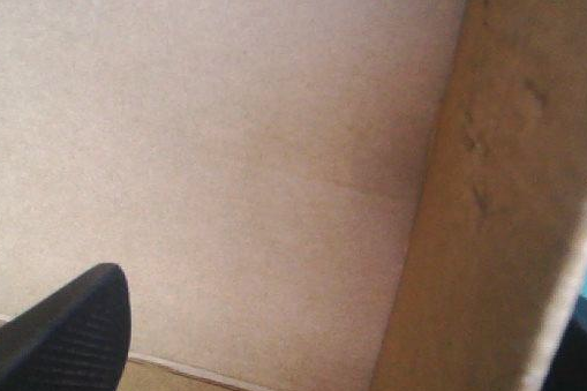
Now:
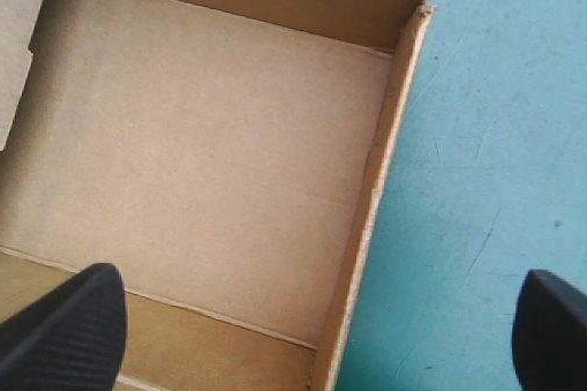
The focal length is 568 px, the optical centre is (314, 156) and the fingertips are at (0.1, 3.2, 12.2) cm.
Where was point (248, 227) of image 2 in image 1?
[225, 241]
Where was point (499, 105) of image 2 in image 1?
out of view
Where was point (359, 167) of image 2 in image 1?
[419, 132]
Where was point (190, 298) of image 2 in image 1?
[149, 346]
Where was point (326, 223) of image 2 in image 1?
[361, 231]
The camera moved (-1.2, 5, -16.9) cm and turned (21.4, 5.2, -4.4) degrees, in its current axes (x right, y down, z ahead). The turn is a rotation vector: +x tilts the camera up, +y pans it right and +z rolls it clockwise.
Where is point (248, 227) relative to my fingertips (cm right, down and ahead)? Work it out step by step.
Same point in image 1: (225, 241)
Lens distortion: small
Without the rotation = (225, 241) rotated by (-21.4, -5.2, 4.4) degrees = (138, 476)
Parallax in y = 476 - 227 = 249 px
Pixels from centre = 476 - 156 = 320 px
Depth = (focal length * move down - pixels from centre * move ahead) / parallax = (568 * 5 - 320 * (-16.9)) / 249 = (2840 - (-5408)) / 249 = 8248 / 249 = 33.1 cm
Right of the camera = (x - centre x) * depth / focal length = (248 - 314) * 33.1 / 568 = -3.8 cm
Down from the camera = (y - centre y) * depth / focal length = (227 - 156) * 33.1 / 568 = 4.1 cm
From the fingertips = (right, down, depth) - fingertips = (-3.8, 4.1, 33.1) - (0.1, 3.2, 12.2) = (-3.9, 0.9, 20.9) cm
Between the fingers? no
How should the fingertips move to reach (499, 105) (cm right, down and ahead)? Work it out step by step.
Same point in image 1: out of view, so can't triangulate
Depth by eye: about 32.8 cm
Right of the camera = (x - centre x) * depth / focal length = (499 - 314) * 32.8 / 568 = 10.7 cm
Down from the camera = (y - centre y) * depth / focal length = (105 - 156) * 32.8 / 568 = -2.9 cm
From the fingertips = (right, down, depth) - fingertips = (10.7, -2.9, 32.8) - (0.1, 3.2, 12.2) = (10.6, -6.1, 20.6) cm
Between the fingers? no
